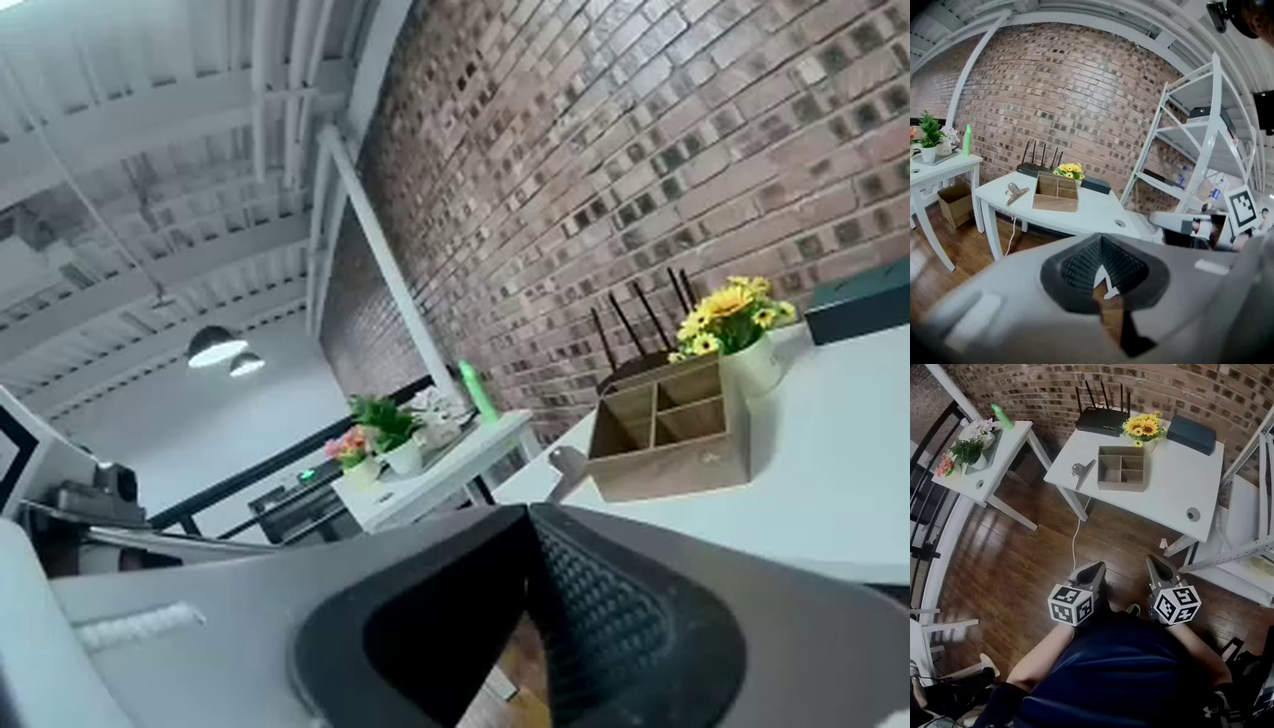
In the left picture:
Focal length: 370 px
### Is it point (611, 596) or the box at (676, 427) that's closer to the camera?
Should be point (611, 596).

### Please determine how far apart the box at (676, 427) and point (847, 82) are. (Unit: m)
approx 0.659 metres

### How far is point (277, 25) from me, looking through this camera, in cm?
Point (277, 25) sits about 133.1 centimetres away.

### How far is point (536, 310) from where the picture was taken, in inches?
Around 50.3 inches.

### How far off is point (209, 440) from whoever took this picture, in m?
The camera is 4.195 metres from point (209, 440).

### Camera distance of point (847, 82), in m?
Close to 0.290 metres.

